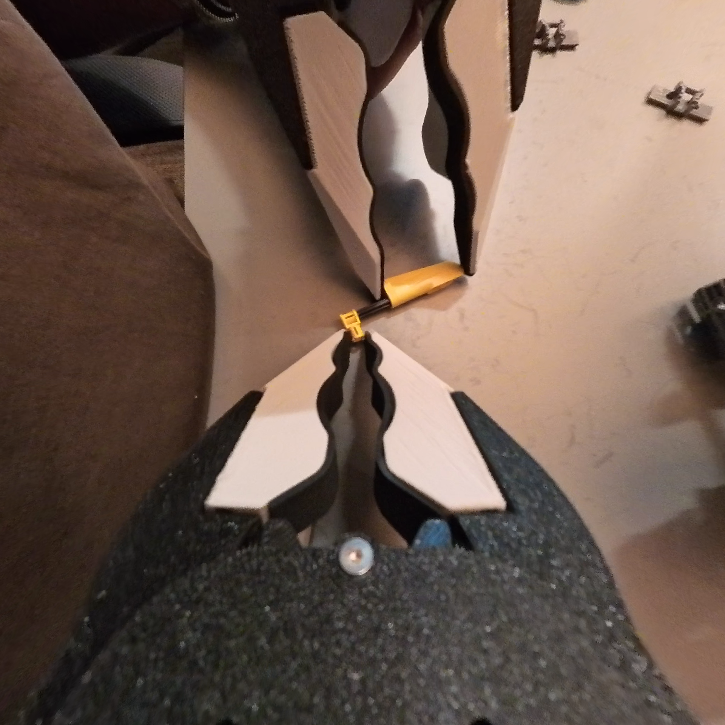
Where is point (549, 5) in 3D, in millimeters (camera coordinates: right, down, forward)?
(128, -245, 209)

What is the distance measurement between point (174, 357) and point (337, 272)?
8.8 centimetres

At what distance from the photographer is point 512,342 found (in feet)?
0.516

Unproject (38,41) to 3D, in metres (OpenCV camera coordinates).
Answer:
(-0.108, -0.107, 0.102)

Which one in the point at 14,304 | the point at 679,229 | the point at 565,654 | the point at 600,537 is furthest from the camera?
the point at 679,229

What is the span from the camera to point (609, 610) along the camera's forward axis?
4.9cm

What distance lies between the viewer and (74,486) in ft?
0.328

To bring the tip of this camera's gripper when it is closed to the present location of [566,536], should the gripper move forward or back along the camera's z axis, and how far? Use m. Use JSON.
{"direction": "back", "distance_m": 0.094}

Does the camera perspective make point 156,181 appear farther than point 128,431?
Yes

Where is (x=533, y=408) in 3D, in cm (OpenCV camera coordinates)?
(8.4, 2.2, 15.0)

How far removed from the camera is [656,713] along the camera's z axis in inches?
1.55

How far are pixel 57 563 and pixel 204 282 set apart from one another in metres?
0.117

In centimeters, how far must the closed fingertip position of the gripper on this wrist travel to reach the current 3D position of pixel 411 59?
19.0

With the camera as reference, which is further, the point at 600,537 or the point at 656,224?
the point at 656,224

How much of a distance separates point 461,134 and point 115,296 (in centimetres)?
14.8

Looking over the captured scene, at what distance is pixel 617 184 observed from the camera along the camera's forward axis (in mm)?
179

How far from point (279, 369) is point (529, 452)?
128 millimetres

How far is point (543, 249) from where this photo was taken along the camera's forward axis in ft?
0.555

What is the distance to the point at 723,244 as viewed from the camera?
0.171 m

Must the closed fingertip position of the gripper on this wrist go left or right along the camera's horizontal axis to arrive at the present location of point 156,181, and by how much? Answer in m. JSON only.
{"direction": "left", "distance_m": 0.098}

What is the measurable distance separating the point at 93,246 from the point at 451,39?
0.145 meters

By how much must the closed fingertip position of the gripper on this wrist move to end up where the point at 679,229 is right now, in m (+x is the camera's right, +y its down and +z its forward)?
(0.180, -0.061, 0.020)

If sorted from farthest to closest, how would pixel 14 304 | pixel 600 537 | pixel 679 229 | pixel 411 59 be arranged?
pixel 411 59
pixel 679 229
pixel 600 537
pixel 14 304

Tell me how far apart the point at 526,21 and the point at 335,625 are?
178 millimetres

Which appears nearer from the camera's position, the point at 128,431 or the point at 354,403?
the point at 128,431

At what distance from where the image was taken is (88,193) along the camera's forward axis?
109mm

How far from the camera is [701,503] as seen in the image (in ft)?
0.463
